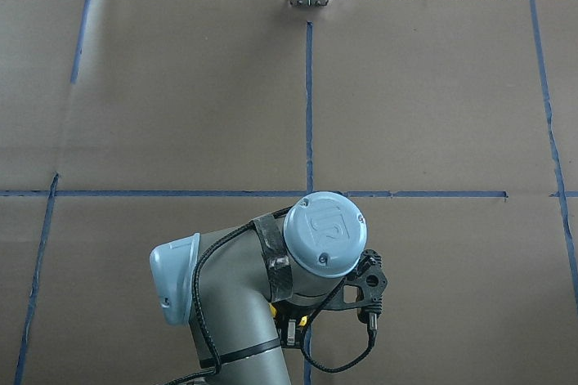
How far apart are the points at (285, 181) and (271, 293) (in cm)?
41.0
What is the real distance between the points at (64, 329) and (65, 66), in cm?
46.6
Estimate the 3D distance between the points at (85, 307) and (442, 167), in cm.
58.6
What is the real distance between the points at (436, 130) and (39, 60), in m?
0.688
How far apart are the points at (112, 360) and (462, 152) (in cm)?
62.3
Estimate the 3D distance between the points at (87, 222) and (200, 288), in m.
0.470
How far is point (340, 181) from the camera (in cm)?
90.4
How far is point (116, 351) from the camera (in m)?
0.806
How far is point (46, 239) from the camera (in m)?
0.862
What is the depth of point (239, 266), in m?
0.499
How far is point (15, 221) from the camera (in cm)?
87.5
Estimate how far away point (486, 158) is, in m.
0.927
